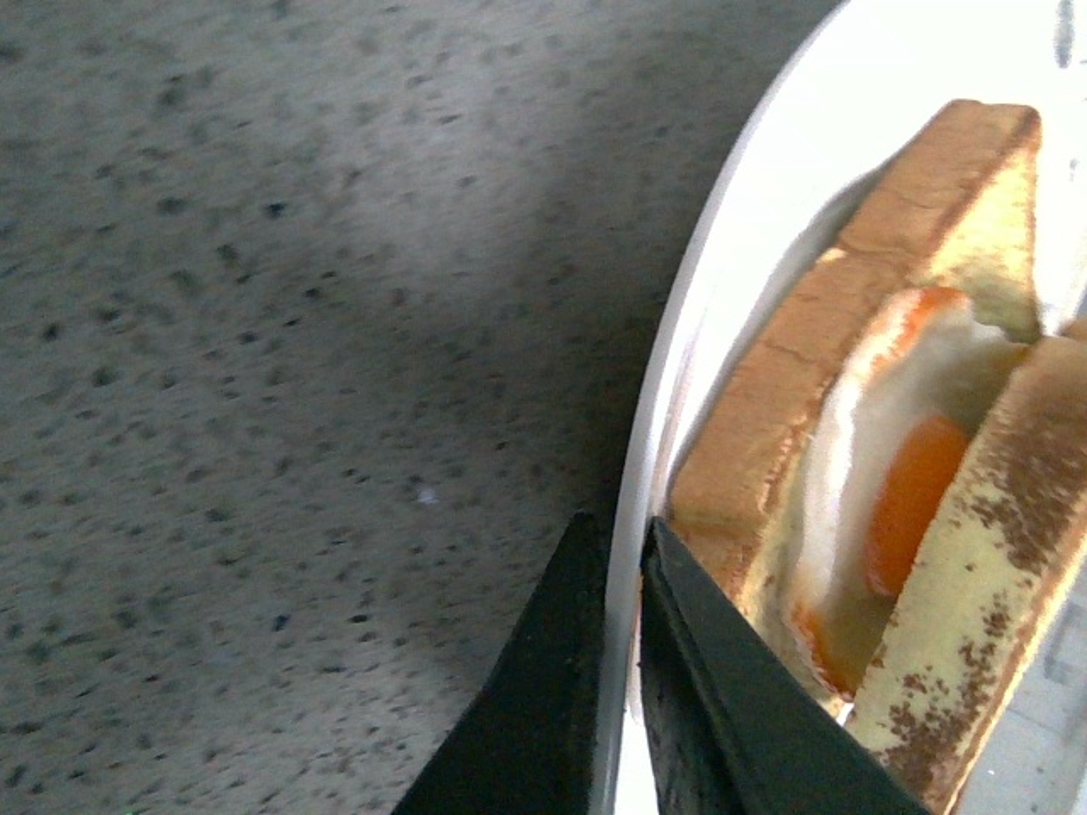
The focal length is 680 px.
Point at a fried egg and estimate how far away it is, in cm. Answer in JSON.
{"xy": [909, 493], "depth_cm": 12.4}
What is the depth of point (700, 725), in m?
0.064
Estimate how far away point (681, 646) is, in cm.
7.2
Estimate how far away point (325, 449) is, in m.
0.091
